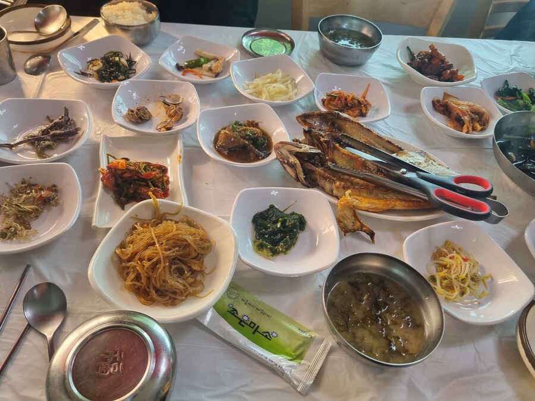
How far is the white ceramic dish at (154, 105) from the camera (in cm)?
62.2
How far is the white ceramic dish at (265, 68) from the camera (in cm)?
70.2
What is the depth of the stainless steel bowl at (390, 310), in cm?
44.7
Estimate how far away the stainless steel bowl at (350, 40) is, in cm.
82.3
